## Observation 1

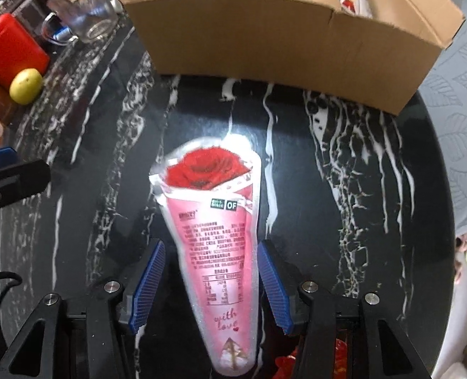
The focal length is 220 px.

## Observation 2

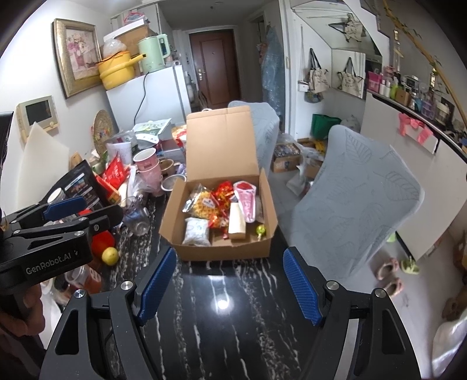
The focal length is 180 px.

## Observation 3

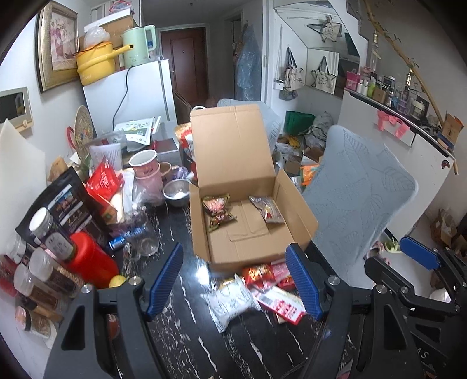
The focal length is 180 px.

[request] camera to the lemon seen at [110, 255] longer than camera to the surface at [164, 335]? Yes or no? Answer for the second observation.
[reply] Yes.
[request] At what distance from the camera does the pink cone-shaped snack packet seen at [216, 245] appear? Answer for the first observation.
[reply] The camera is 126 mm from the pink cone-shaped snack packet seen at [216, 245].
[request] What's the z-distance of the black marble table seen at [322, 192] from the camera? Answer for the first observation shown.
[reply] The black marble table seen at [322, 192] sits about 139 mm away.
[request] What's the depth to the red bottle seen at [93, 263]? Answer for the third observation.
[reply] It's about 292 mm away.
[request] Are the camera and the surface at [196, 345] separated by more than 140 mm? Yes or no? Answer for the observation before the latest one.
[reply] Yes.
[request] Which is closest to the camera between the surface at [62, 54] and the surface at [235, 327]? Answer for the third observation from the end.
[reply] Closer: the surface at [235, 327]
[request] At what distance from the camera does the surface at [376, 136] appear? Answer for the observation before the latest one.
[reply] The camera is 1073 mm from the surface at [376, 136].
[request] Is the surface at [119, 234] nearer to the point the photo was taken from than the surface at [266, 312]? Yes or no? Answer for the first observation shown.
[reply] No.
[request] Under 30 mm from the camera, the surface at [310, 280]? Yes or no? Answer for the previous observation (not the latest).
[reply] No.
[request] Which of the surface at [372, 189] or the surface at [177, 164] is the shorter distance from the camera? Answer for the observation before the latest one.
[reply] The surface at [372, 189], it seems.
